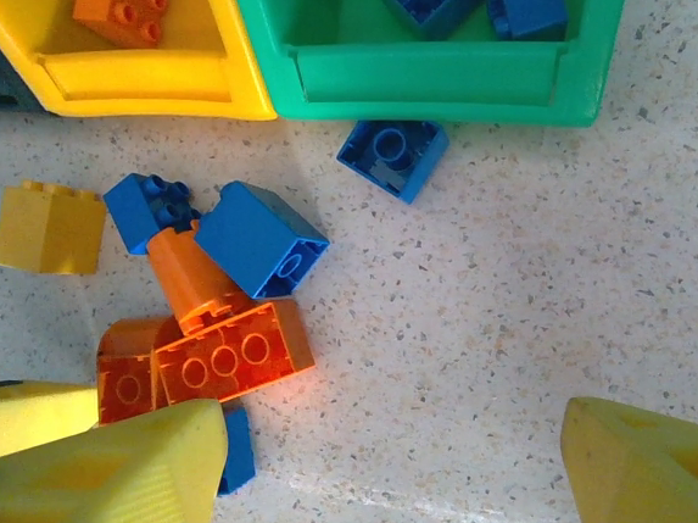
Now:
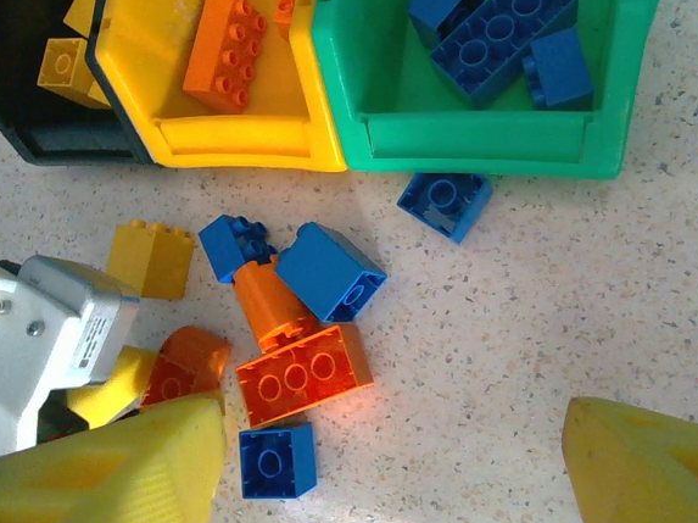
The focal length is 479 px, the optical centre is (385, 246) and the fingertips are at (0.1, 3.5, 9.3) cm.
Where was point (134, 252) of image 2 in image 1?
[27, 220]
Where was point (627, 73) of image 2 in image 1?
out of view
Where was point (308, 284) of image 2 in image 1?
[234, 254]
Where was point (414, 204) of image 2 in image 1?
[358, 158]
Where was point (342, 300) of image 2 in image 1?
[276, 272]
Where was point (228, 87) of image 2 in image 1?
[132, 16]
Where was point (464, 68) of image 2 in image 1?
out of view
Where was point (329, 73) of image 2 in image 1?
out of view
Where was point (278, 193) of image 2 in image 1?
[202, 147]
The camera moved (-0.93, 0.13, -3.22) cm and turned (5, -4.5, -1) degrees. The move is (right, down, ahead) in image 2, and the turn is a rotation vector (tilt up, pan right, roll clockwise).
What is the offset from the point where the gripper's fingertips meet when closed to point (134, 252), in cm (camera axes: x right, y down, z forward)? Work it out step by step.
Match in image 1: (27, 220)
Lens distortion: small
Corrected for the turn = (27, 220) rotated by (-5, 4.5, 1) degrees = (83, 257)
Shift in x = 83 - 134 = -51 px
Pixels from centre = 83 - 385 = -302 px
Depth = (focal length * move right - pixels from centre * move ahead) / shift = (479 * (-0.93) - (-302) * (-3.22)) / (-51) = (-445.47 - 972.44) / (-51) = -1417.91 / (-51) = 27.8 cm
Right of the camera = (x - centre x) * depth / focal length = (134 - 385) * 27.8 / 479 = -14.6 cm
Down from the camera = (y - centre y) * depth / focal length = (252 - 246) * 27.8 / 479 = 0.3 cm
From the fingertips = (right, down, depth) - fingertips = (-14.6, 0.3, 27.8) - (0.1, 3.5, 9.3) = (-14.7, -3.2, 18.5) cm
Is that point where the fingertips would close? no
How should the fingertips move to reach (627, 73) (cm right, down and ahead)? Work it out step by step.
Match in image 1: out of view, so can't triangulate
Depth ~ 16.1 cm
Right of the camera ~ 8.3 cm
Down from the camera ~ -5.9 cm
From the fingertips = (right, down, depth) - fingertips = (8.3, -5.9, 16.1) - (0.1, 3.5, 9.3) = (8.2, -9.4, 6.8) cm
Is that point where the fingertips would close? no
